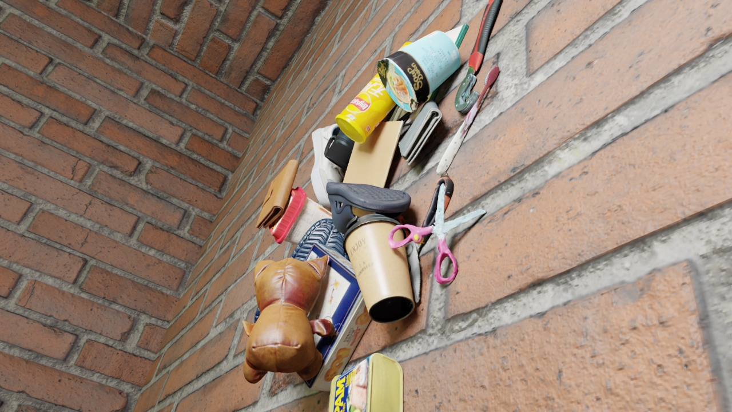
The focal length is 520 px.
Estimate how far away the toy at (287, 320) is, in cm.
79.2
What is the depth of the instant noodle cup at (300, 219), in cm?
110.2
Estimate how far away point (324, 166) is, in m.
1.177
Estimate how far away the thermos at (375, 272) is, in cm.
72.1
